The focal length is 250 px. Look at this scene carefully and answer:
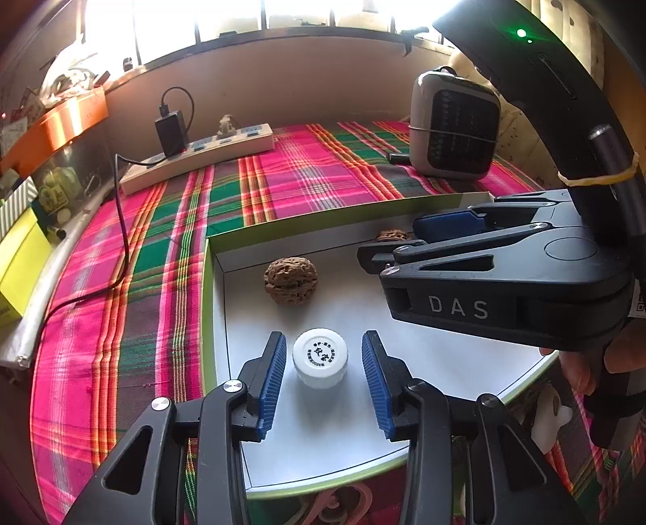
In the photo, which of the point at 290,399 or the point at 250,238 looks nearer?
the point at 290,399

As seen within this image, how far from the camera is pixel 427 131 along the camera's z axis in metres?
0.220

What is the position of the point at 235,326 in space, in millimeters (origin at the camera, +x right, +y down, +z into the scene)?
(-53, 31, 143)

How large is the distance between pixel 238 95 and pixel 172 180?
252mm

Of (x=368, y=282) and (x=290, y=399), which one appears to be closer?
(x=290, y=399)

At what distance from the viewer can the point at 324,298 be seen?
0.156 meters

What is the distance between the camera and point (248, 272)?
171mm

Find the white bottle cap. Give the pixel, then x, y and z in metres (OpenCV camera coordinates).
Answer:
(320, 351), at (-0.001, 0.036, 0.113)

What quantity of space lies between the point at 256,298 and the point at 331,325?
0.171 ft

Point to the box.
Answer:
(424, 364)

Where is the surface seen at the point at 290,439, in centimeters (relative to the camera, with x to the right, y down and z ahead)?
(-1.5, 8.0, 10.1)

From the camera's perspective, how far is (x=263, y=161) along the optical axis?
29.8cm

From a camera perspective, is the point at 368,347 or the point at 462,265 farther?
the point at 368,347

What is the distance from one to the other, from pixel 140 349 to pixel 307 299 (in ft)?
0.405

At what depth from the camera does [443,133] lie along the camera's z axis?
0.217 m

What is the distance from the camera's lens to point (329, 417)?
4.30 inches

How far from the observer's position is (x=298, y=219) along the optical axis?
6.22 inches

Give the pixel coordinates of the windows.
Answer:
(282, 16)

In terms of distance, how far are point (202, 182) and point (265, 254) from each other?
0.188 metres

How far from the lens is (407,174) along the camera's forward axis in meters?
0.270
